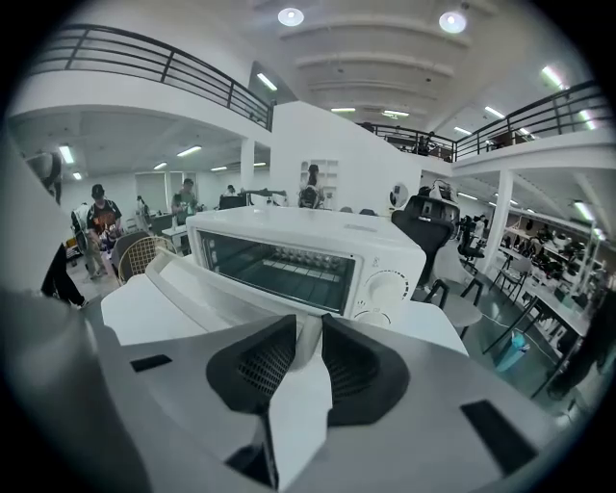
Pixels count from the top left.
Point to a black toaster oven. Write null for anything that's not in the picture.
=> null
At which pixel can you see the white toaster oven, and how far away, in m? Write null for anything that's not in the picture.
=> (385, 255), 0.16 m
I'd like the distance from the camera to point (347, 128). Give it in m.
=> Its depth is about 2.84 m.
